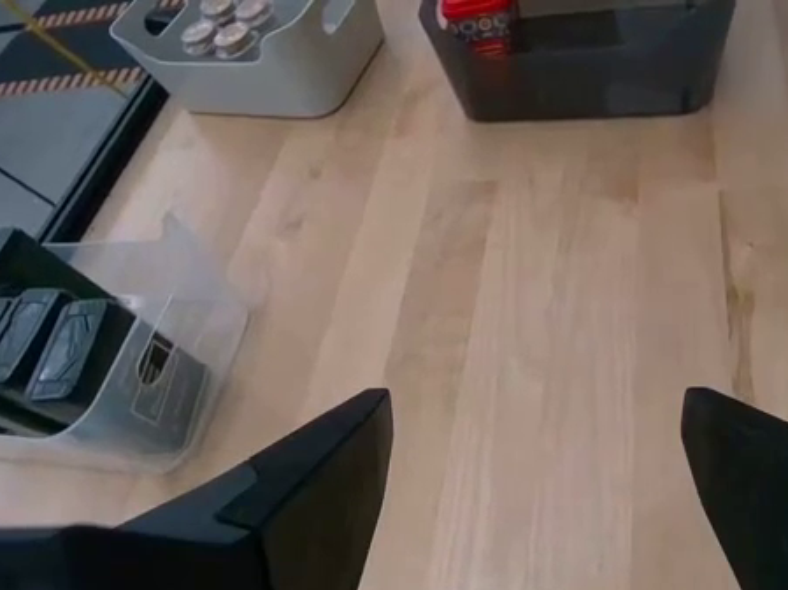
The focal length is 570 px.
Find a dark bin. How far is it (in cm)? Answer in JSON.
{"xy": [622, 62], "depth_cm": 36.2}
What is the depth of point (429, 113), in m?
0.443
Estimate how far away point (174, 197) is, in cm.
46.3
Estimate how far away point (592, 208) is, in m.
0.357
